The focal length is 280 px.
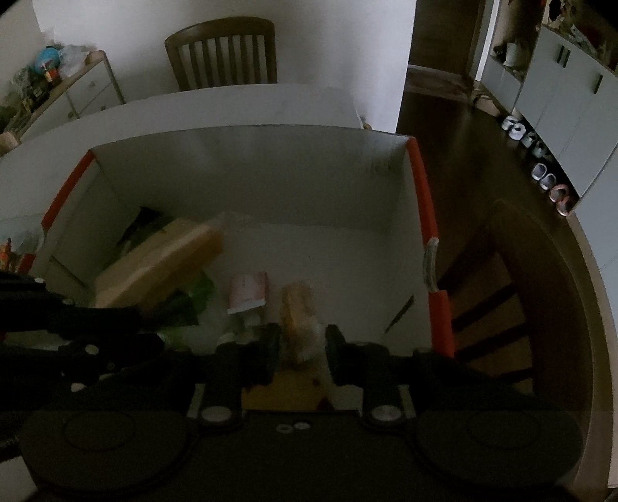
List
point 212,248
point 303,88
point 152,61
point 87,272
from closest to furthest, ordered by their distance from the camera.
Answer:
point 212,248
point 87,272
point 303,88
point 152,61

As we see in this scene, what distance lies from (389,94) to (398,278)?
1.160m

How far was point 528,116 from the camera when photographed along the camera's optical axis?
1.407 m

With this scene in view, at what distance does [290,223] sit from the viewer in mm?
272

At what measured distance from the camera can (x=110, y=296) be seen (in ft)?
0.543

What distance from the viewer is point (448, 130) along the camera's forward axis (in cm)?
160.3

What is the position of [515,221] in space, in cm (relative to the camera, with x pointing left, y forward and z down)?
(-23.7, 25.5, -4.8)

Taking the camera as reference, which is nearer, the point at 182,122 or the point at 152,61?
the point at 182,122

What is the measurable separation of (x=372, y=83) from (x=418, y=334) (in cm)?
119.0

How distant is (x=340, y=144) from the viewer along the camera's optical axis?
18.9 cm

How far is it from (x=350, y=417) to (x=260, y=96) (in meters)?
0.482

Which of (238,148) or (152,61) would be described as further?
(152,61)

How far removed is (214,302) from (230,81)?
44.16 inches

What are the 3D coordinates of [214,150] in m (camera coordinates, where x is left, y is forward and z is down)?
(0.068, 0.204, -0.089)

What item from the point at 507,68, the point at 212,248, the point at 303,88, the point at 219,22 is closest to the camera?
the point at 212,248

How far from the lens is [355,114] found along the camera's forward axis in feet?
1.236

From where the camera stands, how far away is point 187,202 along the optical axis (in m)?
0.258

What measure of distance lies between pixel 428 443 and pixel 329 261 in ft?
0.693

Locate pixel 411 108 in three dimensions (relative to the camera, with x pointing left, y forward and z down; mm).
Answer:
(-778, 1737, -1117)

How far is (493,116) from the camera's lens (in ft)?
5.707

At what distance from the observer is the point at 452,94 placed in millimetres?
1848

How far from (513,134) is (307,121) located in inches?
83.02
